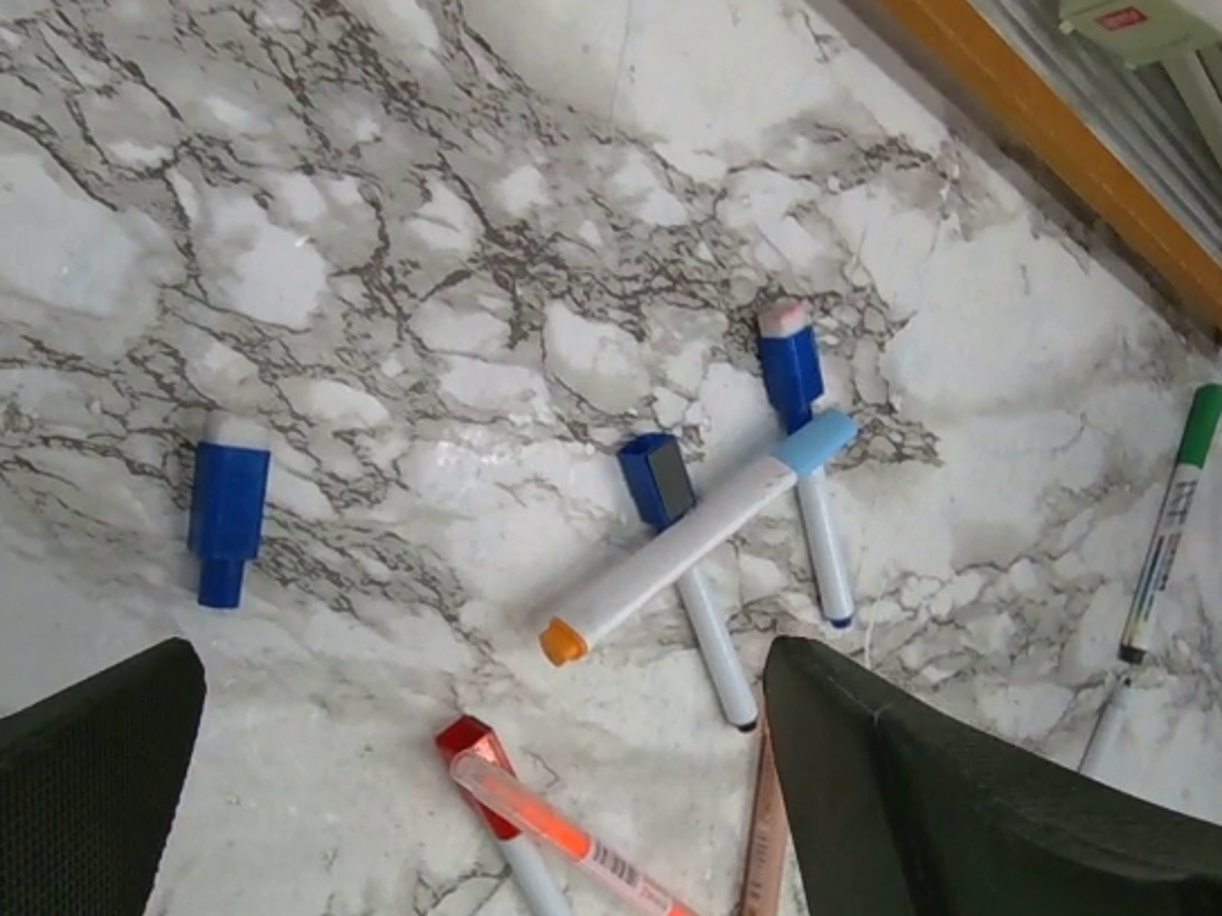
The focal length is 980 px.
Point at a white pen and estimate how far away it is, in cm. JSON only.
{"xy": [615, 593], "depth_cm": 25.5}
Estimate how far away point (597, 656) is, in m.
0.279
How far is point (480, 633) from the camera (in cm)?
25.6
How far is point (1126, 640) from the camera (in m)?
0.467
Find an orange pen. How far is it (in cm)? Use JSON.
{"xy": [496, 788], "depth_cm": 23.7}
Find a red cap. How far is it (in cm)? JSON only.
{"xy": [469, 737], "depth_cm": 24.7}
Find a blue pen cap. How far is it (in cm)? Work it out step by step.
Pixel: (788, 343)
Opposite edges: (780, 305), (800, 427)
Apparent span = √((800 − 780)² + (427 − 305)²) = 124 px
Physical span ≈ 3.8 cm
Distance = focal length × physical span ÷ apparent span = 980 × 3.8 ÷ 124 = 30.0 cm
